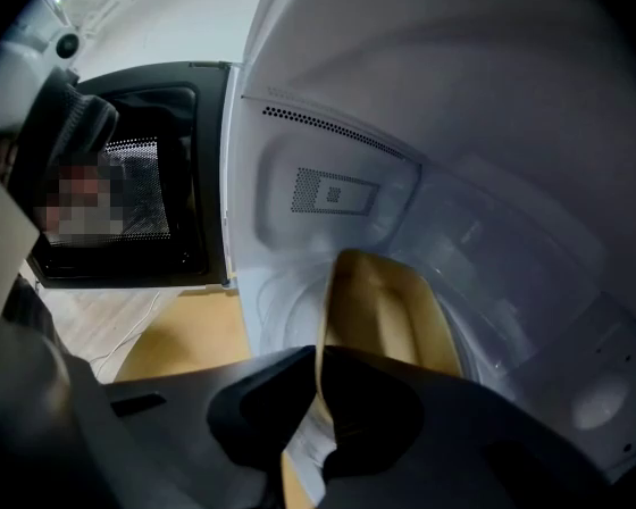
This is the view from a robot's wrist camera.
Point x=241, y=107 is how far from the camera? 0.099 m
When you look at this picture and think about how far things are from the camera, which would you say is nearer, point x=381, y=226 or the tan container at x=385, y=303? The tan container at x=385, y=303
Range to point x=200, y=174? 0.127 m
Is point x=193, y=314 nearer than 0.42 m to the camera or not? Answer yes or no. Yes
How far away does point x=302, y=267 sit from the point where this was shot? 0.222 m
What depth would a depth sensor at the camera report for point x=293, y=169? 0.165 m
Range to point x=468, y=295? 0.209 m
